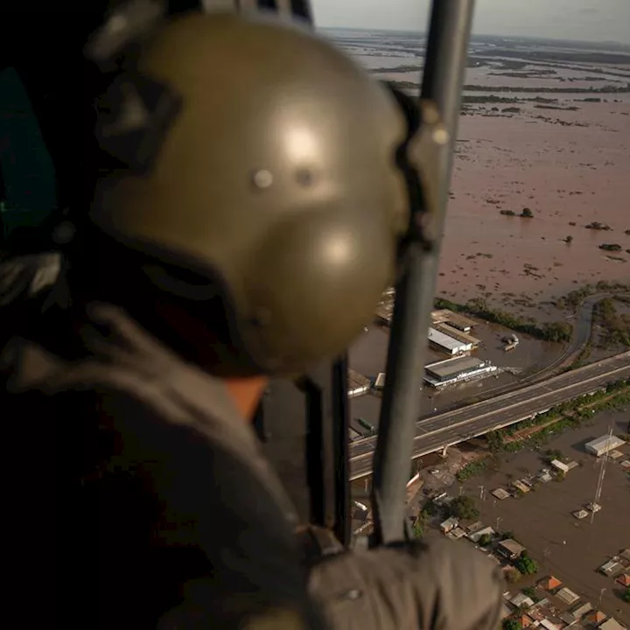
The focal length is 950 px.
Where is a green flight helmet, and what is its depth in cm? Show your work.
Pixel: (269, 182)
Opposite edges: (205, 14), (332, 353)
Size in pixels = √((332 - 205)² + (353 - 14)²) = 362 px
Real size ≈ 28.0 cm
Depth = focal length · real size / size in pixels = 950 · 28.0 / 362 = 73.5 cm
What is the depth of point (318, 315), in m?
0.742
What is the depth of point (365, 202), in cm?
74.1
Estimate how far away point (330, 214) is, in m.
0.735
